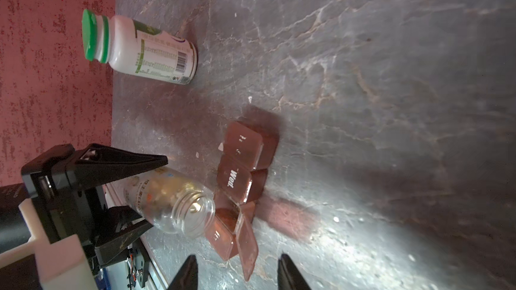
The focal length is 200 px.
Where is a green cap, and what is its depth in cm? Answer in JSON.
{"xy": [89, 19], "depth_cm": 17.6}
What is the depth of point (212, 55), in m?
0.222
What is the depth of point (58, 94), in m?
0.544
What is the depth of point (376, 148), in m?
0.113
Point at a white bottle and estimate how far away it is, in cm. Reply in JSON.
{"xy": [139, 49], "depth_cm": 19.9}
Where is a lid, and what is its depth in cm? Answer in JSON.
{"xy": [247, 242], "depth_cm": 14.4}
